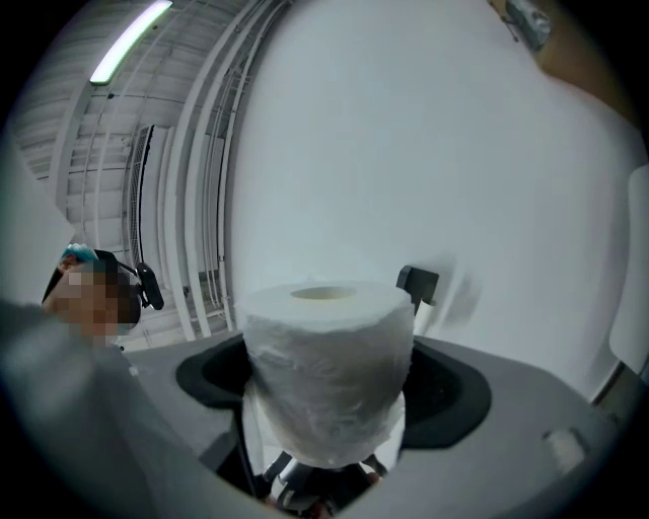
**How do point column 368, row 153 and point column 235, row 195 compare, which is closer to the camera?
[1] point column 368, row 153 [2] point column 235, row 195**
[1]

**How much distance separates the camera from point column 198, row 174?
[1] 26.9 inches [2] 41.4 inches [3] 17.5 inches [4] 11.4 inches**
[2]

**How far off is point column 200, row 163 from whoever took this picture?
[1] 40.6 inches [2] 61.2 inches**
[1]

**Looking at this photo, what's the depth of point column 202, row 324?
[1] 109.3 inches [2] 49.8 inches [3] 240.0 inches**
[2]

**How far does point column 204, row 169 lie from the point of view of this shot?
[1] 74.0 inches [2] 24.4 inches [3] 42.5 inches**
[3]

